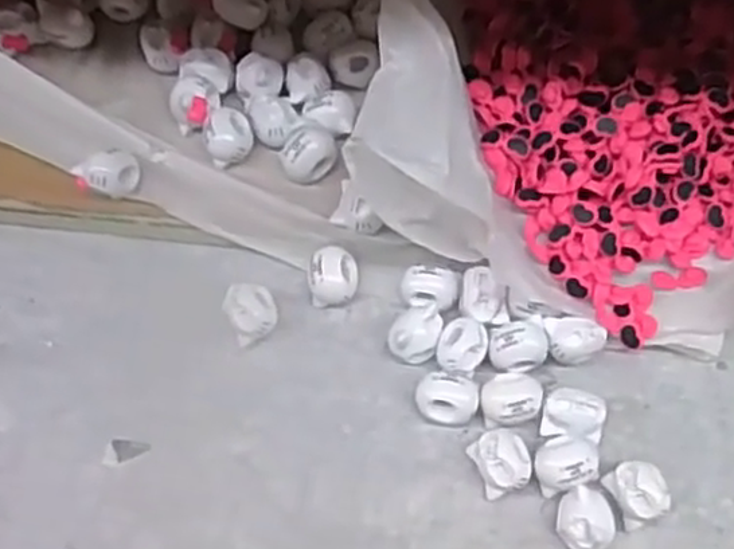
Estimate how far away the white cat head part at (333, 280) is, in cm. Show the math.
Edge pixels: (332, 244), (332, 306)
True size ≈ 2.7 cm
Apparent size = 306 - 244 = 62 px
Focal length ≈ 900 px
Depth = focal length × true size / apparent size = 900 × 2.7 / 62 = 39.2 cm
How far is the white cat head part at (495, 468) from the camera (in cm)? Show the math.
Edge pixels: (487, 430), (514, 490)
True size ≈ 2.7 cm
Apparent size = √((514 - 487)² + (490 - 430)²) = 66 px
Depth = focal length × true size / apparent size = 900 × 2.7 / 66 = 36.8 cm
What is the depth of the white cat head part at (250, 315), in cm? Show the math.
Edge pixels: (233, 284), (259, 341)
True size ≈ 2.7 cm
Apparent size = √((259 - 233)² + (341 - 284)²) = 63 px
Depth = focal length × true size / apparent size = 900 × 2.7 / 63 = 38.6 cm
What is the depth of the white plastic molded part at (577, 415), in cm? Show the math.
Edge pixels: (542, 410), (606, 419)
True size ≈ 2.7 cm
Apparent size = √((606 - 542)² + (419 - 410)²) = 65 px
Depth = focal length × true size / apparent size = 900 × 2.7 / 65 = 37.4 cm
